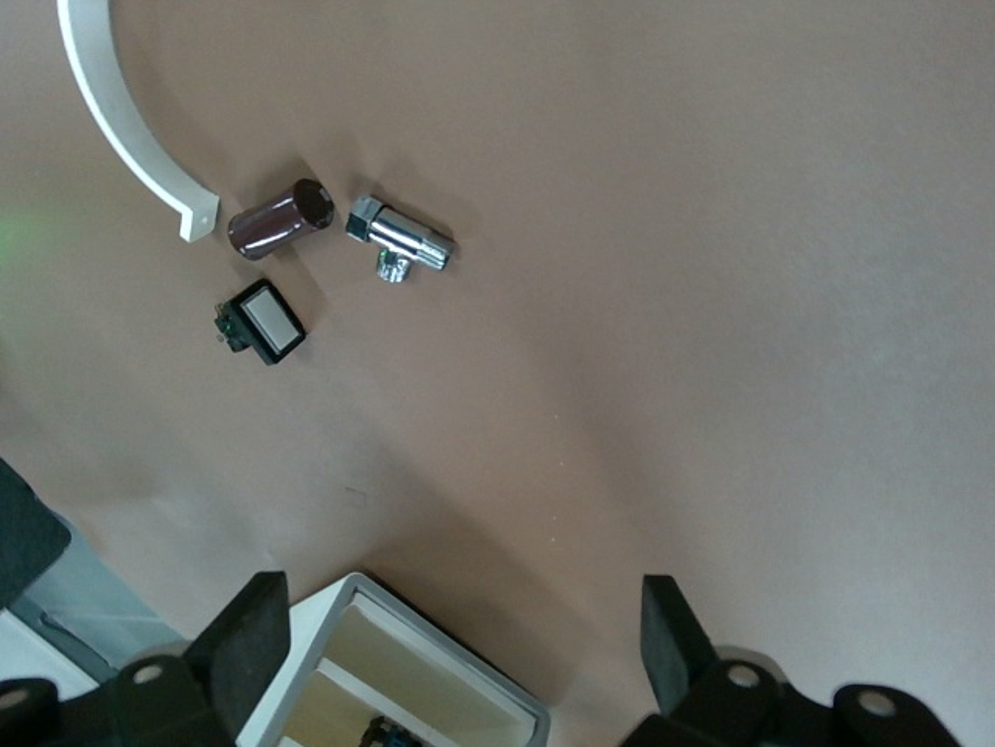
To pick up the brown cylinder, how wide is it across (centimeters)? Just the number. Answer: 2.4
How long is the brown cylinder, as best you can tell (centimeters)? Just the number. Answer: 6.7
